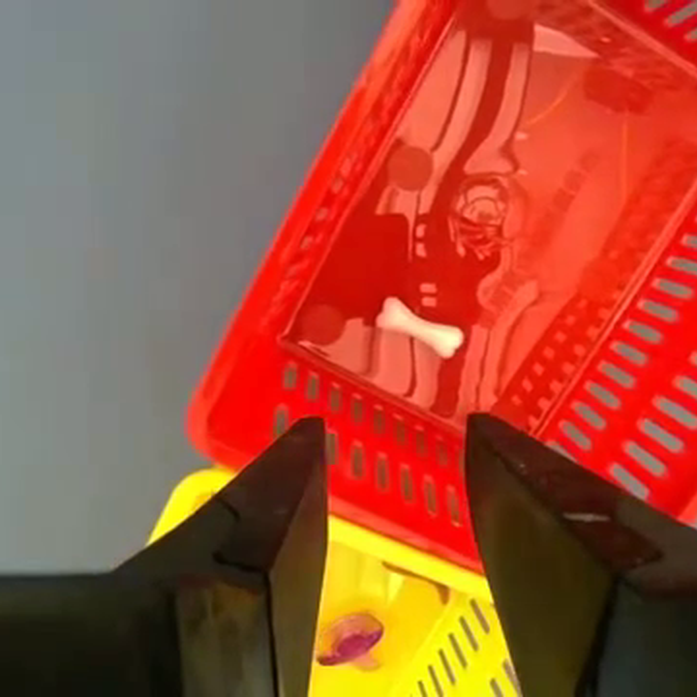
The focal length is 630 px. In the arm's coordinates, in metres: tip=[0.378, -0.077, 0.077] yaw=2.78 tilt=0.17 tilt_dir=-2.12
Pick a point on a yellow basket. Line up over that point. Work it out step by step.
Yellow basket: pixel (436, 657)
Going straight down, the gripper lands at: (360, 360)
Error right in the picture ~ 0.027 m
Error up in the picture ~ -0.099 m
Picture right, in the arm's axes = (cos(yaw), sin(yaw)) = (cos(2.78), sin(2.78)) = (-0.935, 0.354)
Picture up, in the arm's axes = (-sin(yaw), cos(yaw)) = (-0.354, -0.935)
Move = error right * picture right + error up * picture up = 0.027 * (-0.935, 0.354) + (-0.099) * (-0.354, -0.935) = (0.010, 0.102) m
New position = tip + move = (0.378, -0.077) + (0.010, 0.102) = (0.388, 0.025) m
Length of the move = sqrt(0.010**2 + 0.102**2) = 0.102 m
Lined up before the move (within 0.02 m)? 0.102 >= 0.02, so no
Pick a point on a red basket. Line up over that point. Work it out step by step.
Red basket: pixel (626, 186)
Going straight down, the gripper lands at: (360, 360)
Error right in the picture ~ 0.075 m
Error up in the picture ~ 0.051 m
Picture right, in the arm's axes = (cos(yaw), sin(yaw)) = (cos(2.78), sin(2.78)) = (-0.935, 0.354)
Picture up, in the arm's axes = (-sin(yaw), cos(yaw)) = (-0.354, -0.935)
Move = error right * picture right + error up * picture up = 0.075 * (-0.935, 0.354) + 0.051 * (-0.354, -0.935) = (-0.088, -0.021) m
New position = tip + move = (0.378, -0.077) + (-0.088, -0.021) = (0.290, -0.098) m
Length of the move = sqrt((-0.088)**2 + (-0.021)**2) = 0.090 m
Lined up before the move (within 0.02 m)? 0.090 >= 0.02, so no
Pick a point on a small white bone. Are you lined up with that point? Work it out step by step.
Small white bone: pixel (436, 335)
Going straight down, the gripper lands at: (360, 360)
Error right in the picture ~ 0.022 m
Error up in the picture ~ 0.008 m
Picture right, in the arm's axes = (cos(yaw), sin(yaw)) = (cos(2.78), sin(2.78)) = (-0.935, 0.354)
Picture up, in the arm's axes = (-sin(yaw), cos(yaw)) = (-0.354, -0.935)
Move = error right * picture right + error up * picture up = 0.022 * (-0.935, 0.354) + 0.008 * (-0.354, -0.935) = (-0.023, 0.000) m
New position = tip + move = (0.378, -0.077) + (-0.023, 0.000) = (0.355, -0.077) m
Length of the move = sqrt((-0.023)**2 + 0.000**2) = 0.023 m
Lined up (within 0.02 m)? 0.023 >= 0.02, so no
